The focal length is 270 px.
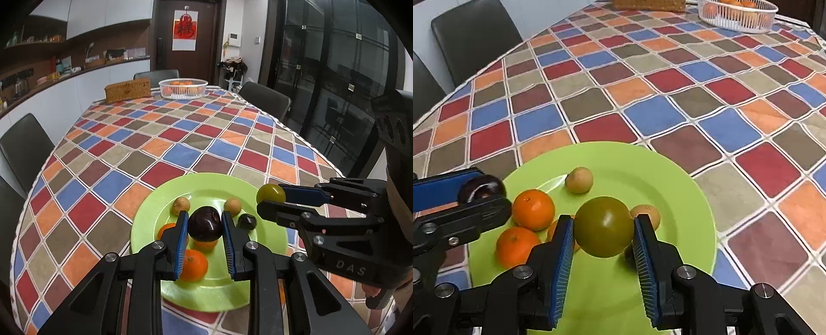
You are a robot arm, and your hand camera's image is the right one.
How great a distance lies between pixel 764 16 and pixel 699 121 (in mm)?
504

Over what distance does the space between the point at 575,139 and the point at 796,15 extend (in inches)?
93.19

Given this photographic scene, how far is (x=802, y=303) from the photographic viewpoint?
0.171 m

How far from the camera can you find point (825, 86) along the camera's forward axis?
405mm

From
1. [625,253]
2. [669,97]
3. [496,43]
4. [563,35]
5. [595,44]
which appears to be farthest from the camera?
[496,43]

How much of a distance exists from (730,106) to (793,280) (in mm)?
264

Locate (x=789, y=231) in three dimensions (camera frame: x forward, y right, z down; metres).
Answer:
(0.222, 0.171, 0.066)

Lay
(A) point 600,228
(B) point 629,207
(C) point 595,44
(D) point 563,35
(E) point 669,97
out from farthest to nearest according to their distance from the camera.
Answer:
(D) point 563,35, (C) point 595,44, (E) point 669,97, (B) point 629,207, (A) point 600,228

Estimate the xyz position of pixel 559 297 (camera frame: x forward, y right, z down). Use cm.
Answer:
(8.0, -2.0, 4.4)

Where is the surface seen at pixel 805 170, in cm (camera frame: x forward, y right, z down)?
(27.1, 23.2, 0.8)

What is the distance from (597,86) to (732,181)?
0.271 metres

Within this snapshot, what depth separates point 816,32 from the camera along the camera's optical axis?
146.9 centimetres

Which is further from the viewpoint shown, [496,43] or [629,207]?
[496,43]

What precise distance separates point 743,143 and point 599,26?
0.563 meters

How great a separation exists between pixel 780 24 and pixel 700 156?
0.762 m

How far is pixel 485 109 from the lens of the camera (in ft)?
1.357

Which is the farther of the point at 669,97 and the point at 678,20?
the point at 678,20

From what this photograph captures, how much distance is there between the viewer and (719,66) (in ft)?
1.512

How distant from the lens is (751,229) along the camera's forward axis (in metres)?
0.231

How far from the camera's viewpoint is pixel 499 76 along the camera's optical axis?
0.503 m

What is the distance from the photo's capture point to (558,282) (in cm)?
7.9

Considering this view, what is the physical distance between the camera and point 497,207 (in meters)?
0.127

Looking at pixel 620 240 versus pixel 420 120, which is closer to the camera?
pixel 620 240
